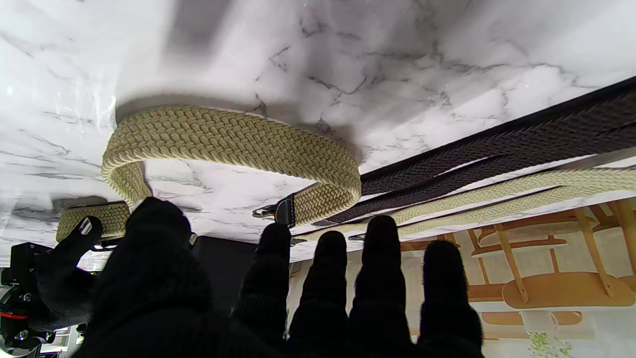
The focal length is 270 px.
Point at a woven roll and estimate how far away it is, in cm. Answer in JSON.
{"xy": [184, 132], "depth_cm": 13.4}
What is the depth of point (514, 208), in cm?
32.0
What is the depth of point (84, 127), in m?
0.159
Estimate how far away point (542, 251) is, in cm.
50.1
